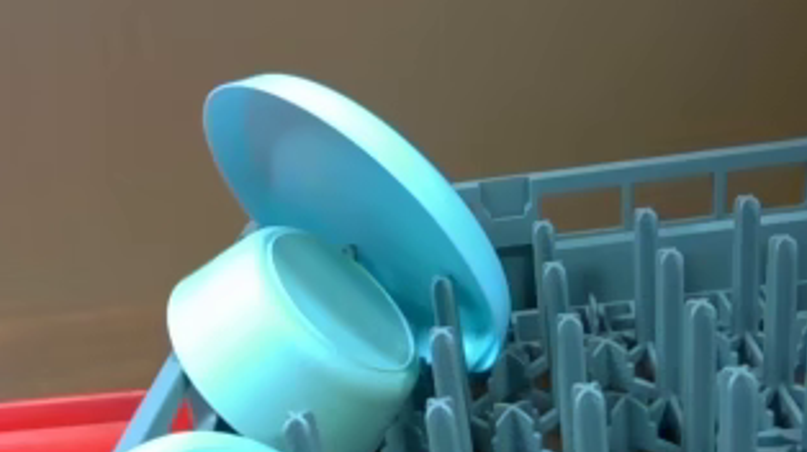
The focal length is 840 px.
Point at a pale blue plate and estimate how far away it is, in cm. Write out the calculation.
Location: (343, 168)
Opposite edges: (217, 89), (507, 320)
Size in the image = √((507 − 217)² + (320 − 89)²) = 371 px
Actual size ≈ 16.0 cm
Depth = focal length × actual size ÷ size in the image = 840 × 16.0 ÷ 371 = 36.2 cm
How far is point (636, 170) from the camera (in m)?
0.474
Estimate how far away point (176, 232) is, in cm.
62.8
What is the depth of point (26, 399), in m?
0.542
